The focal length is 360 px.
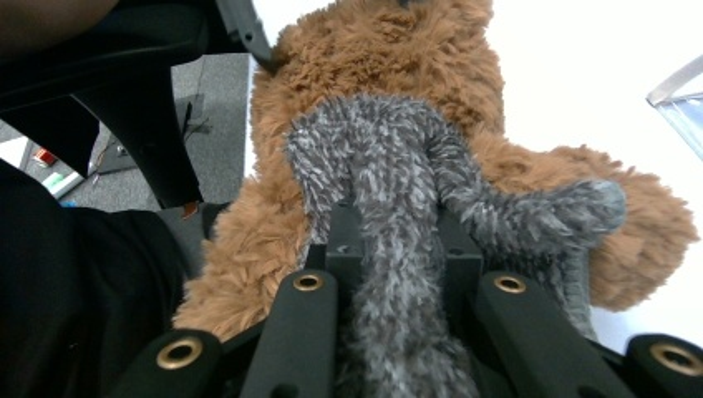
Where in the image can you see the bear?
[398, 50]

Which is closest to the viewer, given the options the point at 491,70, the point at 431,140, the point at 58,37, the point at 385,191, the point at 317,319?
the point at 317,319

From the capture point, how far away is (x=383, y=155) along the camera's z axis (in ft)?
0.335

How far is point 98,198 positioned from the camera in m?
1.203

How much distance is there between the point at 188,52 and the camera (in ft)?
1.126

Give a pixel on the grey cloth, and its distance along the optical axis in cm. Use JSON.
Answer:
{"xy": [373, 156], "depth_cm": 10.3}

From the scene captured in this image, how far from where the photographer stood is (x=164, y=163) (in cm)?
45.5

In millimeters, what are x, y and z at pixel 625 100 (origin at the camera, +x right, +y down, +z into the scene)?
(200, -72, 261)

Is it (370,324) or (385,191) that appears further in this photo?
(385,191)

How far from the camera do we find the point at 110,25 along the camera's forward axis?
13.49 inches

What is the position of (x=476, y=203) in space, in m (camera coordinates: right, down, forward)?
(0.033, 0.001, 0.093)

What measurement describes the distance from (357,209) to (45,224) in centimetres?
29.3

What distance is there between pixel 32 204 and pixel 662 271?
373 mm

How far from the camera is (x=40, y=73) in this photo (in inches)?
12.69

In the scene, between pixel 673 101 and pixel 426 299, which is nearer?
pixel 426 299

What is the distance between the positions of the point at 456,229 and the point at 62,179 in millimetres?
1535

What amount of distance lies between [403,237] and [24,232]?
30.0 cm

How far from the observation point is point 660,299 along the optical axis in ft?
0.600

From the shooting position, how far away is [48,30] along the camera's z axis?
0.992ft
